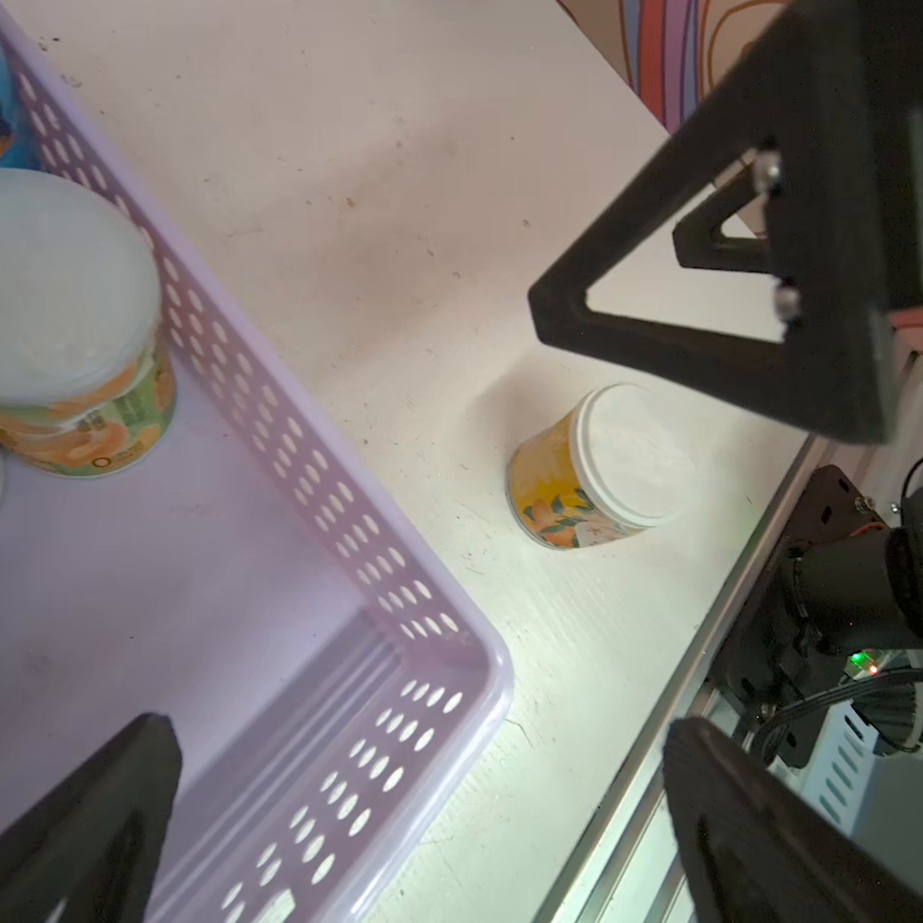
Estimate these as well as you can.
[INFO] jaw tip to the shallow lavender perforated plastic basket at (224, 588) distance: 6.2 inches
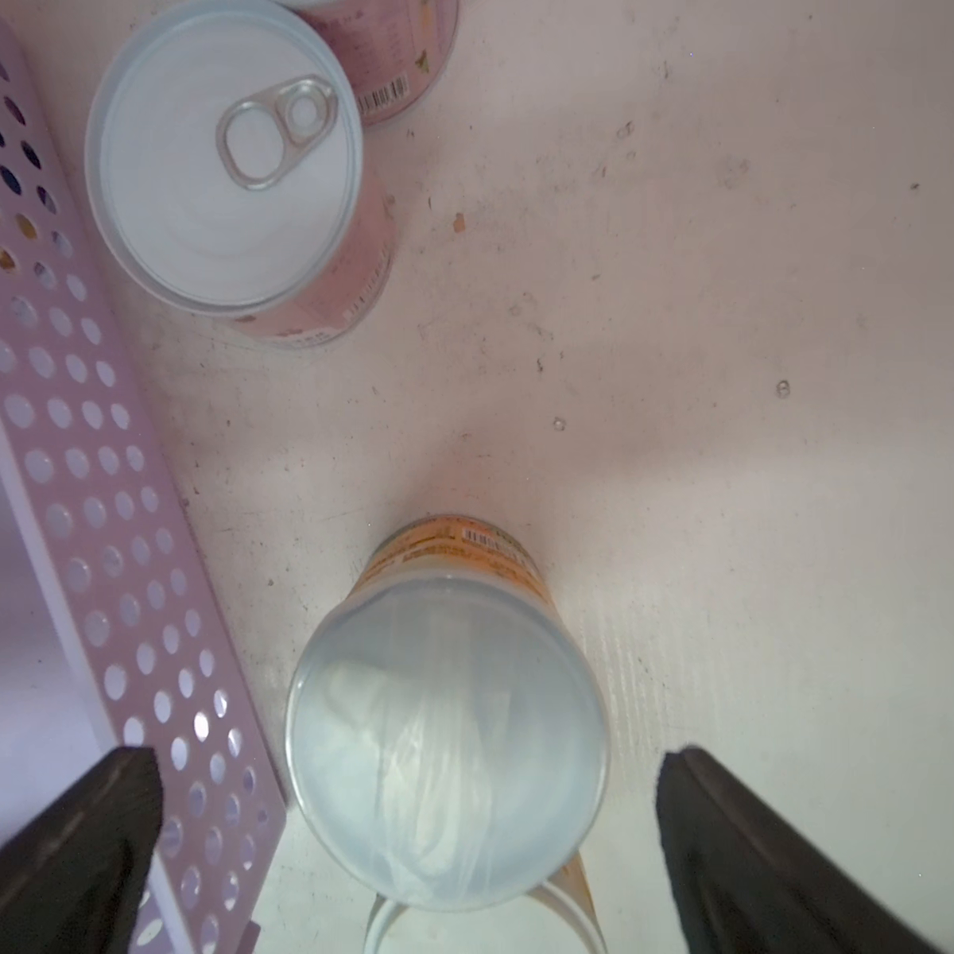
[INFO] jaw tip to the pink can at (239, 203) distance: 5.4 inches
